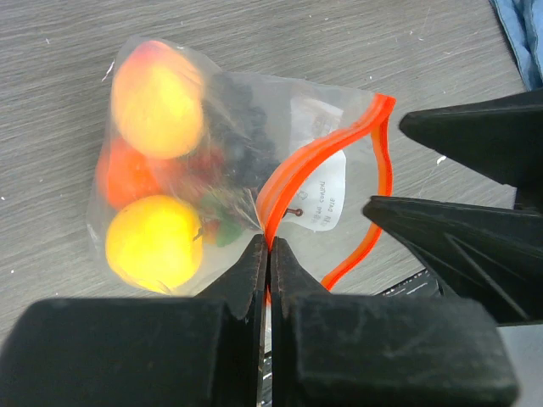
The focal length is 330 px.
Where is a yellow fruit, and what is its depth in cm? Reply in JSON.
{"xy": [153, 250], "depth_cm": 25.7}
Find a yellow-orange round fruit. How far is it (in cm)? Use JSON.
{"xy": [157, 114], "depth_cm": 25.7}
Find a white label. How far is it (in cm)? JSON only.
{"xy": [311, 110], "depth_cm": 39.4}
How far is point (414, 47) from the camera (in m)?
0.446
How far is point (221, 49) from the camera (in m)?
0.365
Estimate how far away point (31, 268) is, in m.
0.332
